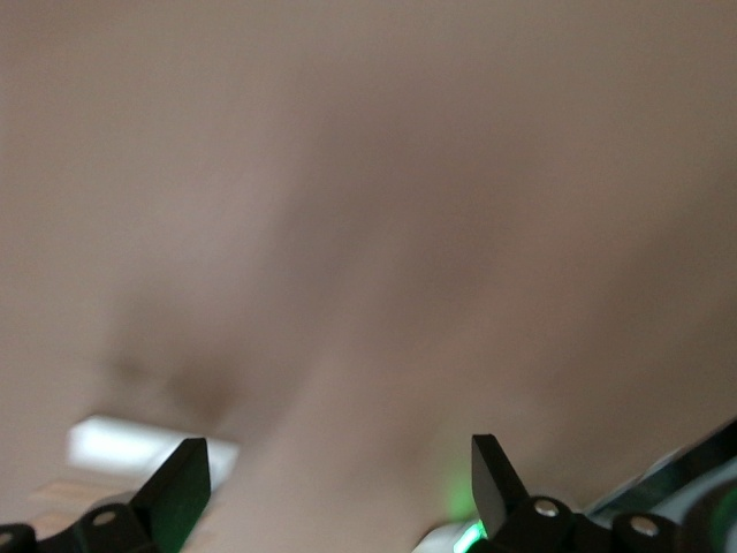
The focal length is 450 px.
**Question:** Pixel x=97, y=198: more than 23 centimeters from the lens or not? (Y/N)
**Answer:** Y

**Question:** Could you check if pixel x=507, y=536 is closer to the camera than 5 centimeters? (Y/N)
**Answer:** N

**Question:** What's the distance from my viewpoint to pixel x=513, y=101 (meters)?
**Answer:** 0.438

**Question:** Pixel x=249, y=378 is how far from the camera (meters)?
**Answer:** 0.654

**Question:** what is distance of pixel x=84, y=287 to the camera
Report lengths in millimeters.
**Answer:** 555

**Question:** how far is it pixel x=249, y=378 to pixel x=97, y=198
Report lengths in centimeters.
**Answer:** 31.4

